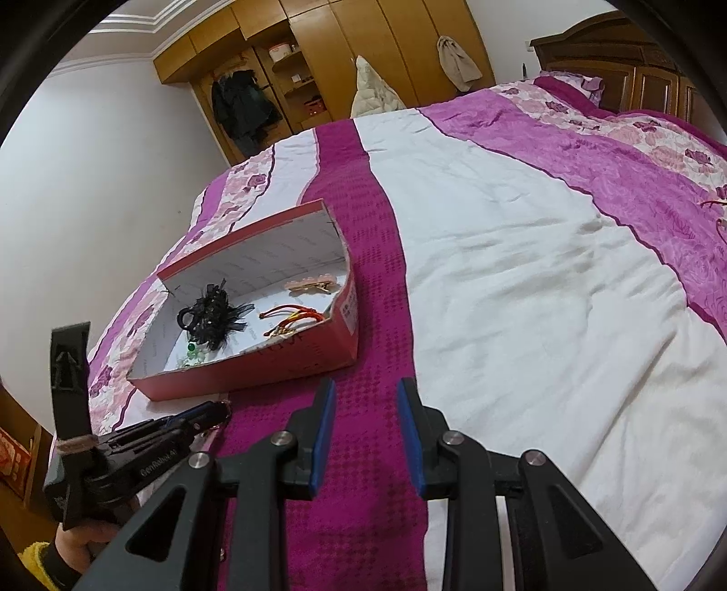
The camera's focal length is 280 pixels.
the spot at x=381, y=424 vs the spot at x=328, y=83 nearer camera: The spot at x=381, y=424.
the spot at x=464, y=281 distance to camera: 228mm.
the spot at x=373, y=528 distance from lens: 119mm.
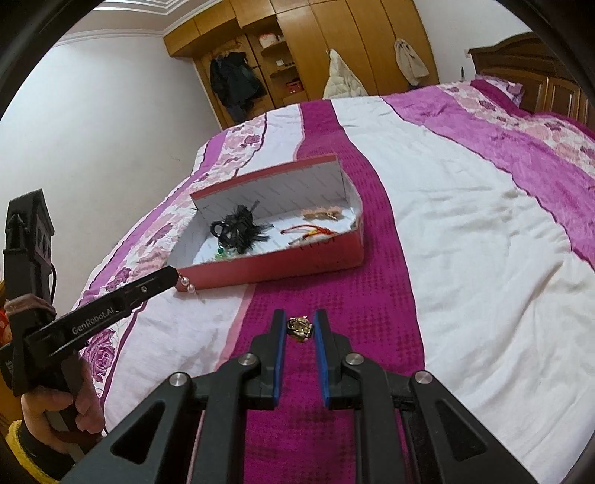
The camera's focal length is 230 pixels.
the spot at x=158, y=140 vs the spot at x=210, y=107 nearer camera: The spot at x=158, y=140.
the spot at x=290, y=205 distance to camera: 385mm.
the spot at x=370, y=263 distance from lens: 246mm.
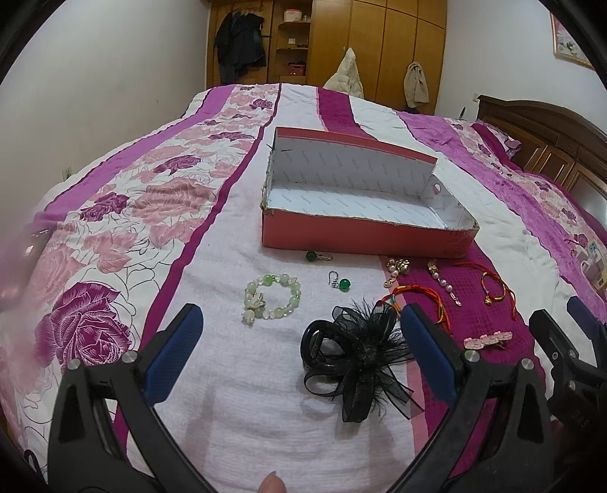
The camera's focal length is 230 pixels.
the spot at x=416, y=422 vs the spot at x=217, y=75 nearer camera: The spot at x=416, y=422.
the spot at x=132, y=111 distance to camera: 1326mm.
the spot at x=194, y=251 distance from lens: 219mm.
